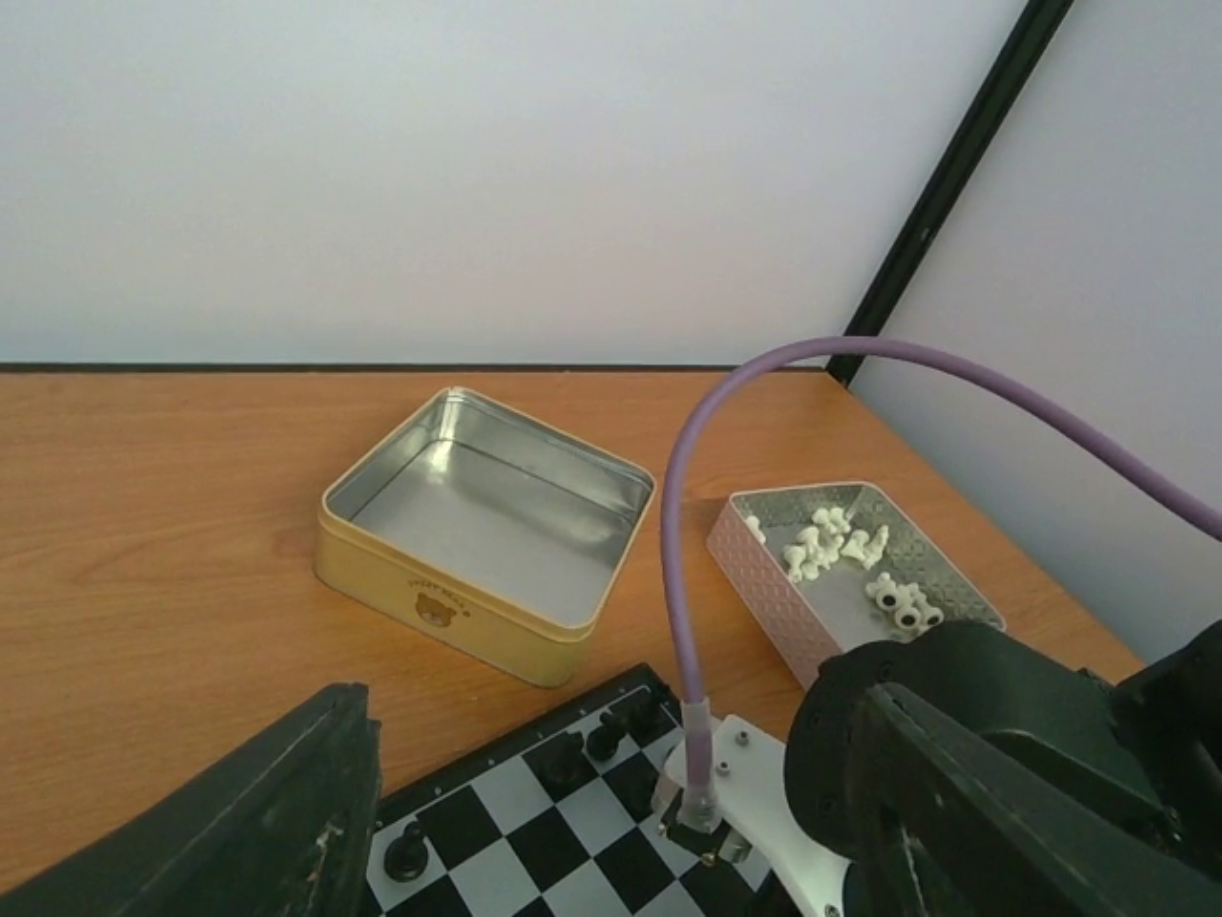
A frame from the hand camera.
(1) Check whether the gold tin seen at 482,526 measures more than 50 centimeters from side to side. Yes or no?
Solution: no
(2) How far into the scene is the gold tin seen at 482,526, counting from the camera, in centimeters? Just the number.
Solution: 54.7
